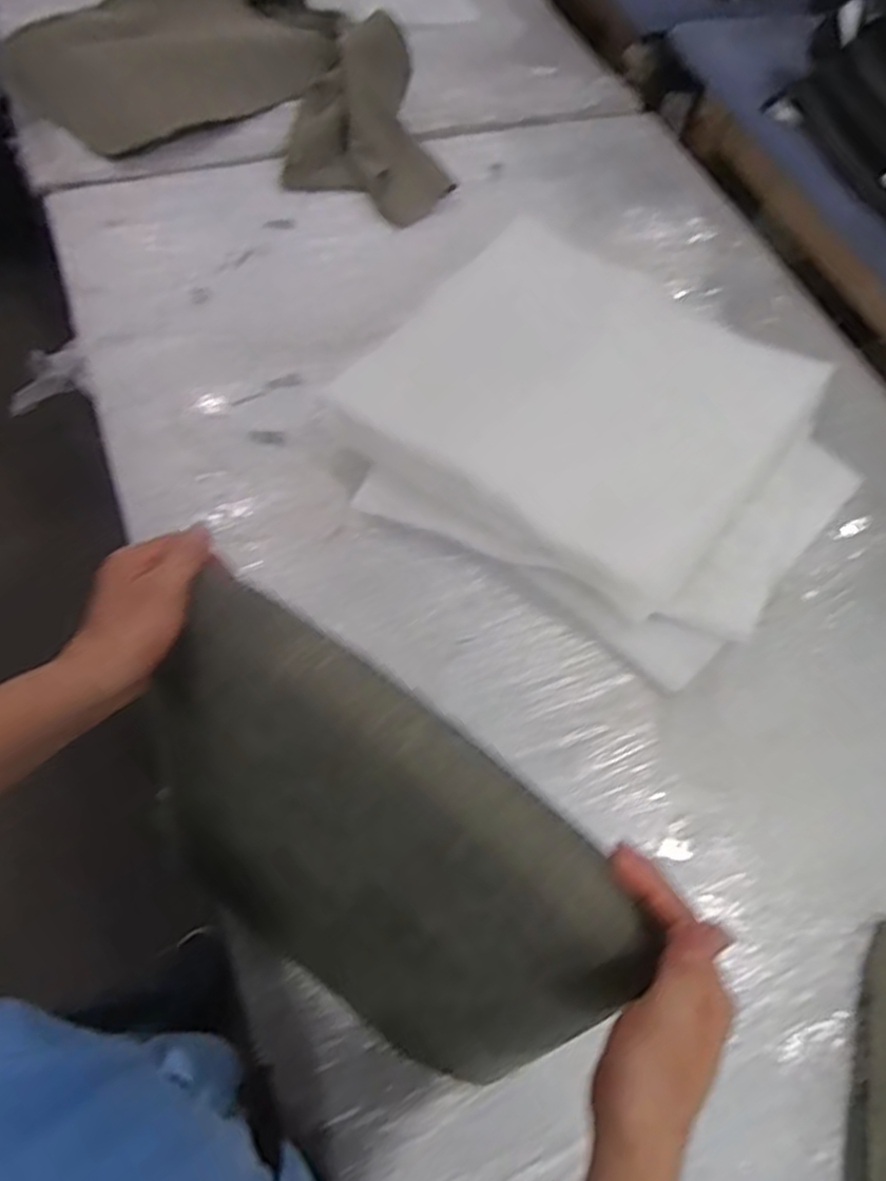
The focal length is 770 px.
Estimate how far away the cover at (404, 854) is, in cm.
61.8
